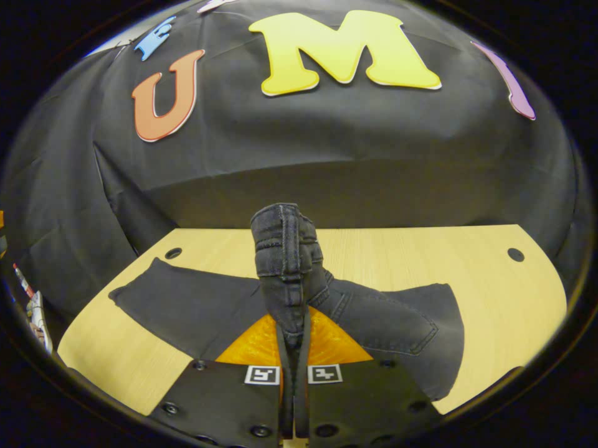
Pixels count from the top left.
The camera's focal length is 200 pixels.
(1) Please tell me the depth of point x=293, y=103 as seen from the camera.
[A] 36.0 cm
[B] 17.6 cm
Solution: A
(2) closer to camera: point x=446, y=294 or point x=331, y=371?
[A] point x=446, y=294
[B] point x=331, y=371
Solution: B
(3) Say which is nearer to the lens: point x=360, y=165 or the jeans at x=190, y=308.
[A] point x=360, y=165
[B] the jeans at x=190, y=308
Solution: B
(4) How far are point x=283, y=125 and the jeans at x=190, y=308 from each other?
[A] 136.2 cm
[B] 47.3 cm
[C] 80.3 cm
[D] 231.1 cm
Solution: B
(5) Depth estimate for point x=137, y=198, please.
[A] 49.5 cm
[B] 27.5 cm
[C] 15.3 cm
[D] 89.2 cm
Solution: A
